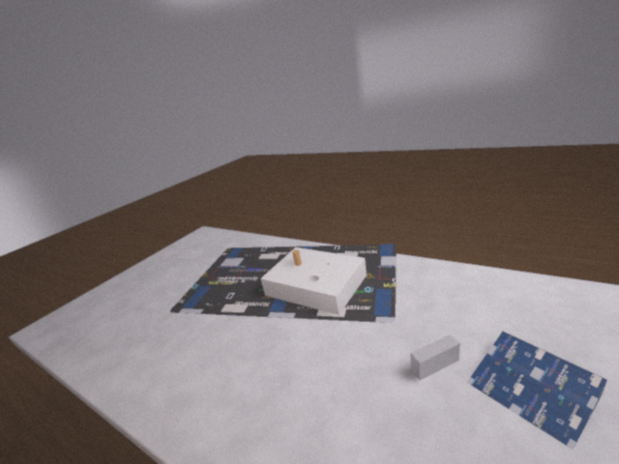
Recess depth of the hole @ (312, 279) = 1.3 cm
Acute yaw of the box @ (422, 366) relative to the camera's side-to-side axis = 22°
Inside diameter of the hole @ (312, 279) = 3.0 cm
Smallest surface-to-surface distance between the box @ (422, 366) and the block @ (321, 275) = 19.2 cm
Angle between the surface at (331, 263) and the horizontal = 0°
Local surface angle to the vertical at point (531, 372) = 75°
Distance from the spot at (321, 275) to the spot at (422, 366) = 30.0 cm
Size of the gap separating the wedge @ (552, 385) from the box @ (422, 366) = 2.9 cm
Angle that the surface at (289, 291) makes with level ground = 90°
